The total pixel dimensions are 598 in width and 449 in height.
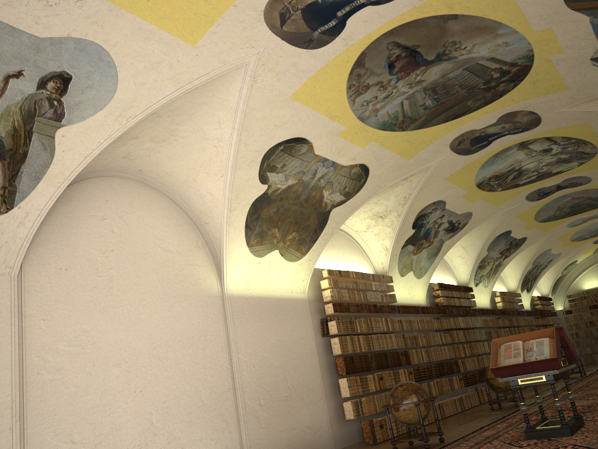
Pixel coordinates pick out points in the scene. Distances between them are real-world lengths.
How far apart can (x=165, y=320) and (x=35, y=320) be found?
104 inches

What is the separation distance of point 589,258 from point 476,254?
1838 centimetres

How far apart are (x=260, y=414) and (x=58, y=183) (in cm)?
660

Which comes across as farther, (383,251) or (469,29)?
(383,251)

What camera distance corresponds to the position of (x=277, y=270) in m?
13.5

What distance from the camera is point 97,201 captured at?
10213mm

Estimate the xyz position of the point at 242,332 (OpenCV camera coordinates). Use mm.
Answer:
(-1331, 2276, 12099)

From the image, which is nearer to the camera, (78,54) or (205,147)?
(78,54)

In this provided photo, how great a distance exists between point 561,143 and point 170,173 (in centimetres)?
1180

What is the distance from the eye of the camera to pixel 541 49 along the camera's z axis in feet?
33.7

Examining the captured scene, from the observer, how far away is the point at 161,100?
894 cm

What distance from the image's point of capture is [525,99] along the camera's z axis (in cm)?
1259

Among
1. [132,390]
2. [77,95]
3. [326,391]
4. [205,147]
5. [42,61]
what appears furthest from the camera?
[326,391]

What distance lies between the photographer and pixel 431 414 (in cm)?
1602

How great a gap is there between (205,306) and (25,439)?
4.49 meters

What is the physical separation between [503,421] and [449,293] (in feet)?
28.9

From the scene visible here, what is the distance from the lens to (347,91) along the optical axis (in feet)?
35.5

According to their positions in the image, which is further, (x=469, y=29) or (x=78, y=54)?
(x=469, y=29)

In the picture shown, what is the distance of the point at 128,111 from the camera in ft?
28.8

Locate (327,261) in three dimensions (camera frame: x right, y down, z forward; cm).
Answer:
(88, 81, 1611)

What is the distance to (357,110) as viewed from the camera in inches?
455

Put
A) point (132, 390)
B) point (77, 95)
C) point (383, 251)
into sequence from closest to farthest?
point (77, 95), point (132, 390), point (383, 251)

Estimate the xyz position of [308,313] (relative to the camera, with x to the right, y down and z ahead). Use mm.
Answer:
(251, 2179, 14333)
